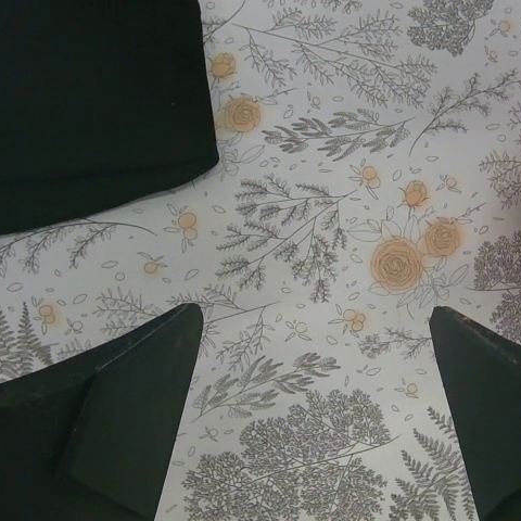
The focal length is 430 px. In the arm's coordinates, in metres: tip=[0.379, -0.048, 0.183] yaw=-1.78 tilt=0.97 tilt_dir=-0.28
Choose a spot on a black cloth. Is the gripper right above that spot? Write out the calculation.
Black cloth: at (97, 124)
Going straight down, the gripper lands at: (294, 309)
Offset right in the picture ≈ -0.138 m
Offset up in the picture ≈ 0.124 m
Picture right, in the arm's axes = (cos(yaw), sin(yaw)) = (cos(-1.78), sin(-1.78)) = (-0.208, -0.978)
Picture up, in the arm's axes = (-sin(yaw), cos(yaw)) = (0.978, -0.208)
Move = offset right × picture right + offset up × picture up = -0.138 × (-0.208, -0.978) + 0.124 × (0.978, -0.208) = (0.150, 0.109) m
New position = tip + move = (0.379, -0.048) + (0.150, 0.109) = (0.529, 0.061) m
Distance to move = √(0.150² + 0.109²) = 0.185 m
Lined up (within 0.02 m)? 0.185 ≥ 0.02, so no
